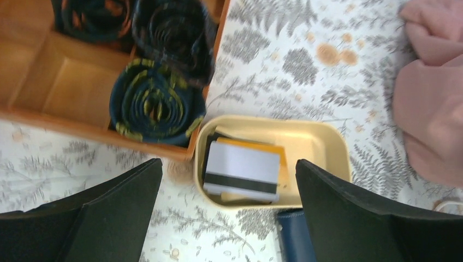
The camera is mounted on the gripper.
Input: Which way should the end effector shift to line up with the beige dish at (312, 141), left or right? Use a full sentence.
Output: Measured against the claw, the beige dish at (312, 141) lies right.
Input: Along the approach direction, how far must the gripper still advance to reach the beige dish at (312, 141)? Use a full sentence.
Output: For the fingertips to be even with the beige dish at (312, 141), the arm must advance 4.7 in.
